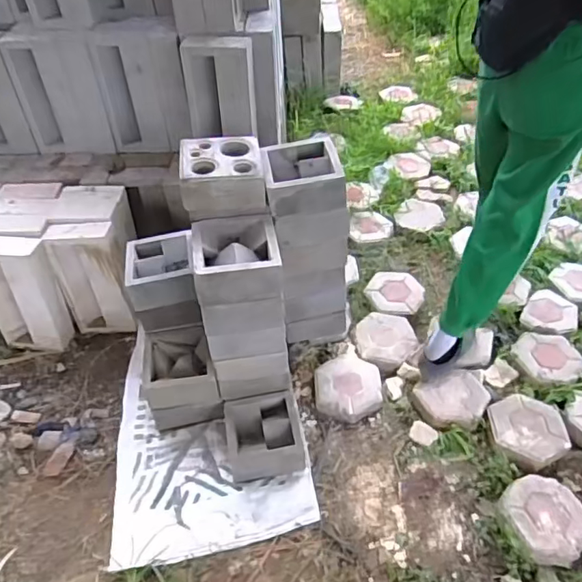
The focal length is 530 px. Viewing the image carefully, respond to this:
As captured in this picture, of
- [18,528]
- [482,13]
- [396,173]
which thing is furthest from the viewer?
[396,173]

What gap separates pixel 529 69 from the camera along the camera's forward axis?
43.81 inches

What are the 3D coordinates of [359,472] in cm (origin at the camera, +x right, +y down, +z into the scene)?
(18.8, 49.8, 146.0)

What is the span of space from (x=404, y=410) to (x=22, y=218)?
1.330 metres

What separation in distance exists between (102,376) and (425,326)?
107.1 cm

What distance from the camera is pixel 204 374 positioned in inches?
60.30

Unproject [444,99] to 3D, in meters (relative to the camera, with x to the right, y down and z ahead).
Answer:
(0.764, -0.955, 2.653)

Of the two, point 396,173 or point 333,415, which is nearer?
point 333,415

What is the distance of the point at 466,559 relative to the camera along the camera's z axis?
126.2cm

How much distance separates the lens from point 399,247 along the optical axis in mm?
2041

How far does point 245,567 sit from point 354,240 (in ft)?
3.882

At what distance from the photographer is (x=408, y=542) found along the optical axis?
4.291 ft

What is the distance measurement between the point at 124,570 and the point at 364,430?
2.361ft

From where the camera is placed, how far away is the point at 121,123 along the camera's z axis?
1.879m

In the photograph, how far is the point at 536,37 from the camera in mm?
1063

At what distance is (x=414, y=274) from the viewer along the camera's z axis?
1950 millimetres

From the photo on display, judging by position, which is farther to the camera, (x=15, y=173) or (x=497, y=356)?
(x=15, y=173)

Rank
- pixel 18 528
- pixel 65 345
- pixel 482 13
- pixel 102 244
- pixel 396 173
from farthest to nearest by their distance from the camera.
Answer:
pixel 396 173 → pixel 65 345 → pixel 102 244 → pixel 18 528 → pixel 482 13

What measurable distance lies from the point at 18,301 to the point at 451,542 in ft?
4.714

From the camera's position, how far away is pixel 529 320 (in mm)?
1749

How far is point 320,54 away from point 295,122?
427 mm

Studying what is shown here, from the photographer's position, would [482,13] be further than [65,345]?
No

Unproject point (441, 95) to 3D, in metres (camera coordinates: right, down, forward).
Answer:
(0.758, -0.985, 2.679)
